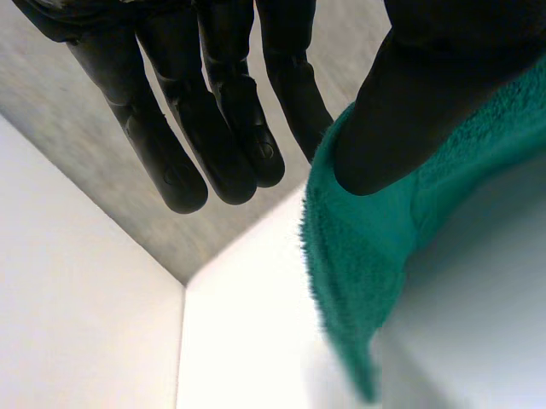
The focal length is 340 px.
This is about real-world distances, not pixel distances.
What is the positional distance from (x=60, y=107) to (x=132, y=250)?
318 millimetres

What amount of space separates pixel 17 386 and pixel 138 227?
415 mm

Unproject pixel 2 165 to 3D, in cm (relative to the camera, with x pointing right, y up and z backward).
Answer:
(-45.5, 7.0, -55.7)

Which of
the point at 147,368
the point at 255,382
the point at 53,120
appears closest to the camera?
the point at 255,382

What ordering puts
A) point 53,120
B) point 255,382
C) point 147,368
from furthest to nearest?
point 53,120, point 147,368, point 255,382

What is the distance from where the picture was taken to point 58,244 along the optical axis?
0.55 metres

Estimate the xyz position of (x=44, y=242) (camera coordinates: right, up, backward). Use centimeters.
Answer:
(-36.3, -5.6, -52.6)

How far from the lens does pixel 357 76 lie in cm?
75.4

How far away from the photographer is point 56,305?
468 mm

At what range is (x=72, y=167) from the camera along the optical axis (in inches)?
26.89

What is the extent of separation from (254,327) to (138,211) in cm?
40.5

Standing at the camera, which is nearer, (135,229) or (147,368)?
(147,368)

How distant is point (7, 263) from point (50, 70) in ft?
1.27

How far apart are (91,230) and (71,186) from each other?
111mm

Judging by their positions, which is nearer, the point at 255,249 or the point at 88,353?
the point at 88,353

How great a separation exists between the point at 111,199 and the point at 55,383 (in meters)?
0.41

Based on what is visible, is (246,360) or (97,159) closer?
(246,360)

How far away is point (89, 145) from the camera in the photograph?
2.233 feet

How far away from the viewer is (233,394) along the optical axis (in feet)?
1.39

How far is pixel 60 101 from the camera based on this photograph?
2.124 feet

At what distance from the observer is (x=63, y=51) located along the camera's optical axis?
626 mm

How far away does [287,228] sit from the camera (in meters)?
0.67

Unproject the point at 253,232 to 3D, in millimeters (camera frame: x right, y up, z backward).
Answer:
(-46, -57, -769)
